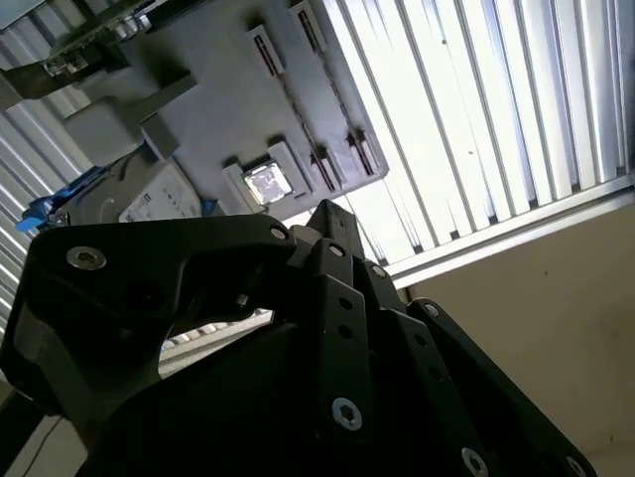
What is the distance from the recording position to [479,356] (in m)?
0.101

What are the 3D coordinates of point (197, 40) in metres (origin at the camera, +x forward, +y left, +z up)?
(0.303, 0.092, 0.153)

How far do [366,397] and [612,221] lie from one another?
0.471 meters

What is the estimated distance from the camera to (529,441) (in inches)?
2.99

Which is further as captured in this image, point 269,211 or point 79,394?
point 269,211

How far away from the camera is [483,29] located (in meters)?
0.301

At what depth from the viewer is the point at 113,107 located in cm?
20.0

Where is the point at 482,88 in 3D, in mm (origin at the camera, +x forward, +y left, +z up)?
(325, -139, 124)

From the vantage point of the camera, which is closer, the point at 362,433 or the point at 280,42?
the point at 362,433

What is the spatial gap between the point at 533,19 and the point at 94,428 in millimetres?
367

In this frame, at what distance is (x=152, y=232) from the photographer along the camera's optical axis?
3.39 inches

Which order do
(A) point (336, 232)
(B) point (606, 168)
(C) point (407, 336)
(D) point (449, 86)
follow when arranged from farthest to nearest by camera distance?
(B) point (606, 168), (D) point (449, 86), (A) point (336, 232), (C) point (407, 336)

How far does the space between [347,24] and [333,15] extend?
0.012 meters

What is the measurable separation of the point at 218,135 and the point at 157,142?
5.3 centimetres

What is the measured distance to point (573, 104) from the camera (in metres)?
0.331

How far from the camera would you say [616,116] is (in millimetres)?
336

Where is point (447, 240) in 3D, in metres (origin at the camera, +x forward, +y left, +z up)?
(0.405, -0.136, -0.003)

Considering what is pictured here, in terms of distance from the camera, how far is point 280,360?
7.6 centimetres

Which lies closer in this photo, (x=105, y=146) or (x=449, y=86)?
(x=105, y=146)

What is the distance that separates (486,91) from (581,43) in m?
0.076

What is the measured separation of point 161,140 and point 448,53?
0.243 m

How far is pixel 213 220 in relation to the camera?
0.102 meters

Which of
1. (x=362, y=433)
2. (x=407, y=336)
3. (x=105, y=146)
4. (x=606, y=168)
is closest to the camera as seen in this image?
(x=362, y=433)
